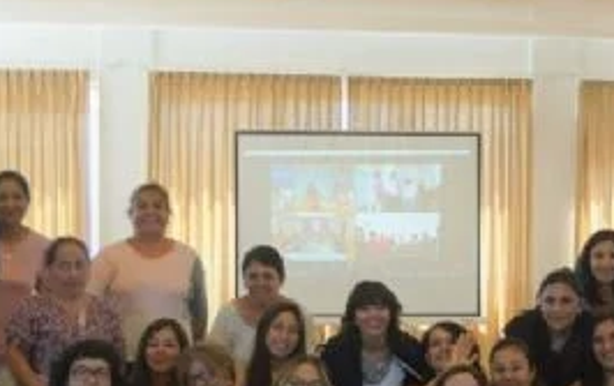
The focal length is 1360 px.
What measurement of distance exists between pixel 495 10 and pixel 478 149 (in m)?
1.64

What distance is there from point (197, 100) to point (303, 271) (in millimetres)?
1453

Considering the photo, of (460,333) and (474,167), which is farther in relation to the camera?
(474,167)

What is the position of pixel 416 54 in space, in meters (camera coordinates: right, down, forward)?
(0.81, -1.02, 10.02)

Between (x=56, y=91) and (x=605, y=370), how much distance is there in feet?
20.3

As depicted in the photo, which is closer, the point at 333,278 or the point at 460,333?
the point at 460,333

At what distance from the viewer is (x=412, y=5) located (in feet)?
27.8

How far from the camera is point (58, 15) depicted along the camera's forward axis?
30.4 feet

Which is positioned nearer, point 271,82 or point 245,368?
point 245,368

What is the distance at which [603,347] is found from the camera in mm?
4661

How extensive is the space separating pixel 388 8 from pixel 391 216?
6.60ft

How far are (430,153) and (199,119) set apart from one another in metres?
1.69

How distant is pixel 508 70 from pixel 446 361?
213 inches

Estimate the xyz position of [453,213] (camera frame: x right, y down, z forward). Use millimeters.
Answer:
(1083, 151, 10016)

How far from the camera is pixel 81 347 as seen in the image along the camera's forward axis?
437 centimetres

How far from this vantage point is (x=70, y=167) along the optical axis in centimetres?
1002

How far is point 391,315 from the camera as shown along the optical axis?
4.91m

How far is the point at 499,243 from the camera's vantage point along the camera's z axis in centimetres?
999

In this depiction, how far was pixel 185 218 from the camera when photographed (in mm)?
9977

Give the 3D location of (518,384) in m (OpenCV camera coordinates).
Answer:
(0.72, 0.65, 4.57)

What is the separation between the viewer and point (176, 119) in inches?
394
